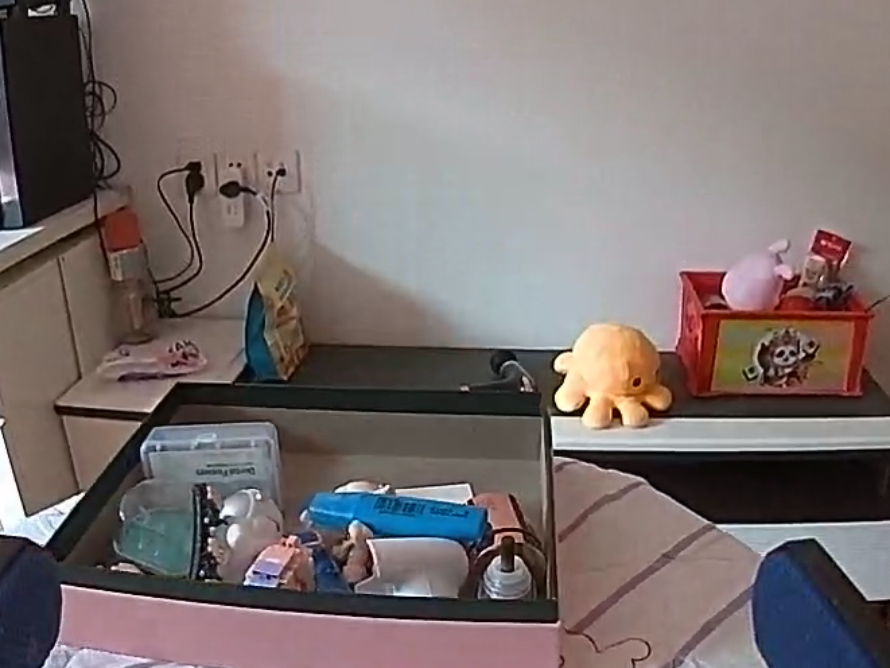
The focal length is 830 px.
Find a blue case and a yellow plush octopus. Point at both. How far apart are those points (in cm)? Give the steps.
Blue case: pixel (404, 512), depth: about 45.2 cm
Yellow plush octopus: pixel (613, 377), depth: about 129.4 cm
Difference across the image: about 33.7 cm
Depth difference = 129.4 - 45.2 = 84.2 cm
Total distance = sqrt(difference across the image^2 + depth difference^2) = sqrt(33.7^2 + 84.2^2) = 90.7 cm
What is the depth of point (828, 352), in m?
1.31
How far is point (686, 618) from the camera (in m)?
0.42
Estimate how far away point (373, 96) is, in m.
1.50
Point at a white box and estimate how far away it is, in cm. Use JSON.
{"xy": [209, 458], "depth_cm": 51.7}
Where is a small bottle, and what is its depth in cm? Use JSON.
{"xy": [508, 577], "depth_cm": 39.0}
